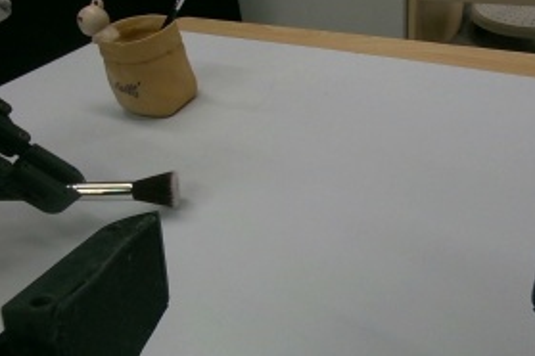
The width of the tan pouch-shaped brush holder at (150, 73) is 7.6 centimetres.
